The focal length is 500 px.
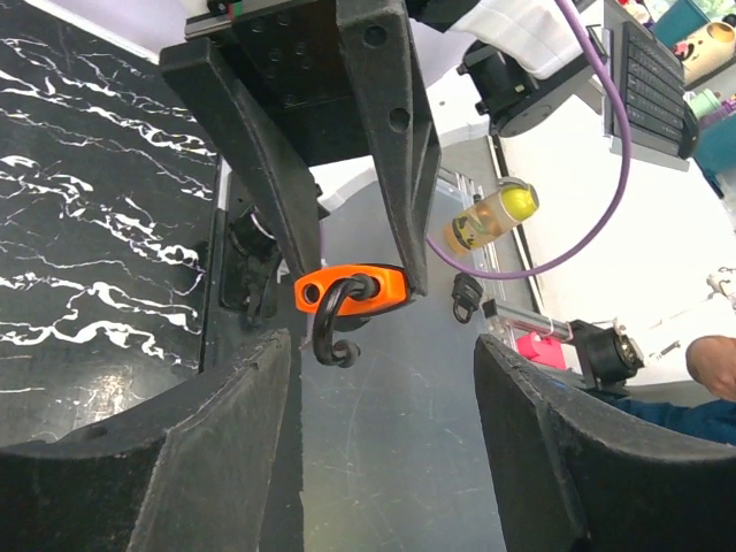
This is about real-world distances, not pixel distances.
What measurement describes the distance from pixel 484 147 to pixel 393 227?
119.89 inches

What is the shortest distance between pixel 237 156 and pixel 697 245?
2352 millimetres

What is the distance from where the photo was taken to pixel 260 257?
602mm

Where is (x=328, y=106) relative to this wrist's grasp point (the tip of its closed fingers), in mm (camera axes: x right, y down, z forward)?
(-20, -93, 68)

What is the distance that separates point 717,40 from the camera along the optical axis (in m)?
2.293

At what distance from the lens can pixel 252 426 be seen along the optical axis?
0.108 m

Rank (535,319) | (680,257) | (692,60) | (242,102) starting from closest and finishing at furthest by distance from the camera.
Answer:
(242,102) < (535,319) < (680,257) < (692,60)

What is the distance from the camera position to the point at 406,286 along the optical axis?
0.713 ft

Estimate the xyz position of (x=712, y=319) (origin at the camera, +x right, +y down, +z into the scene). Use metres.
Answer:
(0.661, 0.083, 0.920)

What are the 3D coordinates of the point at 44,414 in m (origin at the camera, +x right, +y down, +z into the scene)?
(-0.269, 0.115, 0.417)

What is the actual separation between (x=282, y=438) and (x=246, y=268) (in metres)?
0.199

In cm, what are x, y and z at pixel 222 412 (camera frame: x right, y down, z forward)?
(-2.6, 2.4, 8.9)

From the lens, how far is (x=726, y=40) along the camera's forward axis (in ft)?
7.454

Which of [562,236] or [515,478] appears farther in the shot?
[562,236]

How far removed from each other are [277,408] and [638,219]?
252.8 centimetres

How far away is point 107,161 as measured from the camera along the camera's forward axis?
1.816ft

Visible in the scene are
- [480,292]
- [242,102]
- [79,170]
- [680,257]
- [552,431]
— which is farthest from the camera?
[680,257]

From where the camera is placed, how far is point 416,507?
618mm

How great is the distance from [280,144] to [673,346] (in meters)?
1.001

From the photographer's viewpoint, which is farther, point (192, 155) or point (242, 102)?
point (192, 155)

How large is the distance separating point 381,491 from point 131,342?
33.2 centimetres

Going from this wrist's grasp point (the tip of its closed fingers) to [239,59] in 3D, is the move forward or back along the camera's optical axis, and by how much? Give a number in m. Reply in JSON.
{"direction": "forward", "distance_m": 0.043}

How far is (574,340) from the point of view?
1026mm

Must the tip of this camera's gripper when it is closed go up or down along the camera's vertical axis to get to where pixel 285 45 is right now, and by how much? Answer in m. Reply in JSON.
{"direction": "up", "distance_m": 0.104}

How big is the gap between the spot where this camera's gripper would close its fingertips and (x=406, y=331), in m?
0.602

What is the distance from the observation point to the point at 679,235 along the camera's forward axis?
211.8cm

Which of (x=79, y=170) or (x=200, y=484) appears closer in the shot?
(x=200, y=484)
